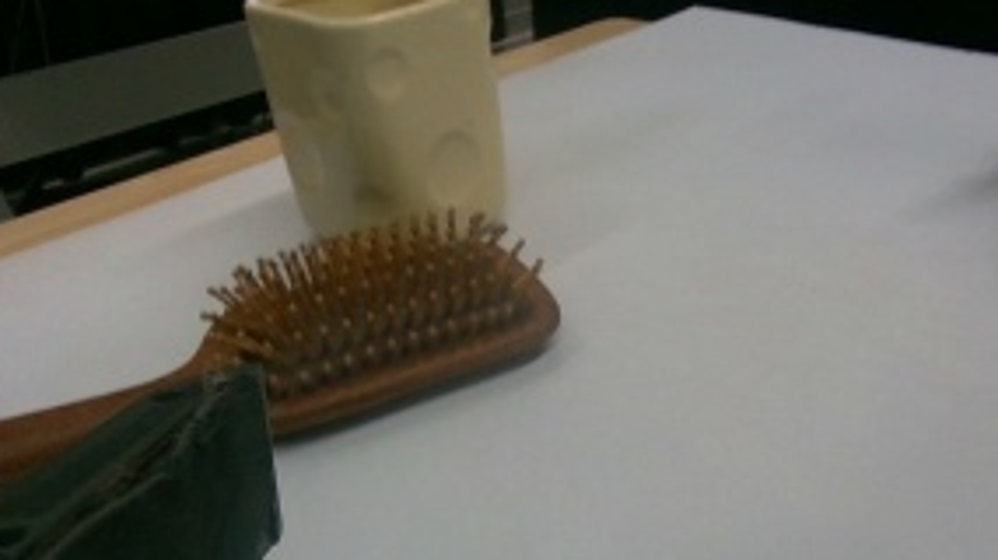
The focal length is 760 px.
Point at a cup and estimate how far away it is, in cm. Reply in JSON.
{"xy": [369, 36], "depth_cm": 28.5}
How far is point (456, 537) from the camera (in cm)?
22.8
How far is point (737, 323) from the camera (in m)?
0.308
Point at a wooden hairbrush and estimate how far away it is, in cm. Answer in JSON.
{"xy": [400, 306], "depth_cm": 27.4}
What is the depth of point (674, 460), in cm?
25.0
